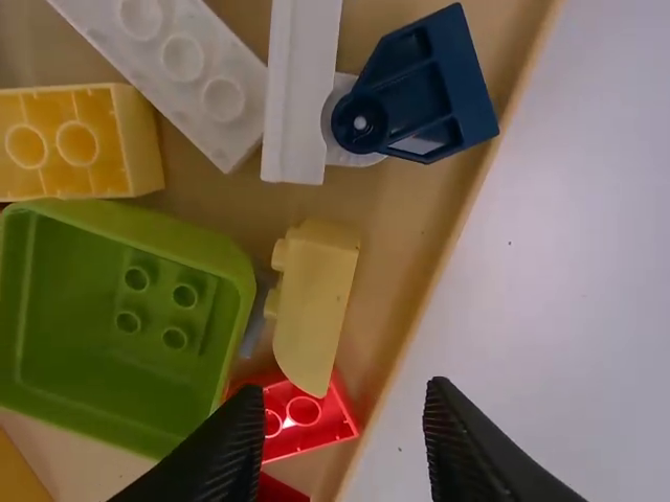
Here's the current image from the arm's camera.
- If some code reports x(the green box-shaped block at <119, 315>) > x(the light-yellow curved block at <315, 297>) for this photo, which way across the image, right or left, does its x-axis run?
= left
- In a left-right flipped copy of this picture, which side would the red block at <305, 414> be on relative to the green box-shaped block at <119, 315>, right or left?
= left
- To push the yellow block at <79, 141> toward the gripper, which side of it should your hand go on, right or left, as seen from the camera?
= left
